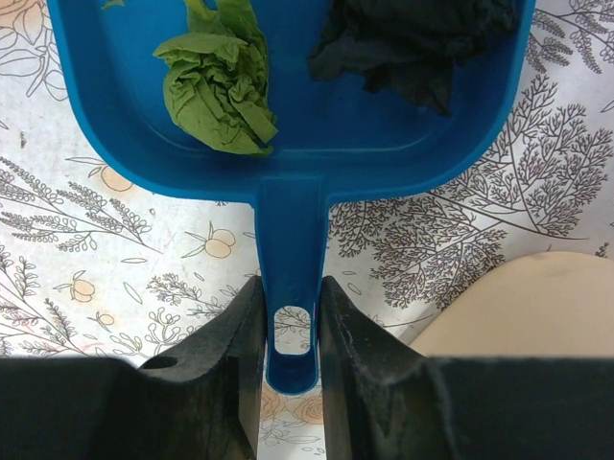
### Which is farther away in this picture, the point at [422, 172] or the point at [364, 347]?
The point at [422, 172].

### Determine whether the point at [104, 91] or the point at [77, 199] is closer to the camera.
The point at [104, 91].

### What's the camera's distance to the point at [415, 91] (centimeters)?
11.5 cm.

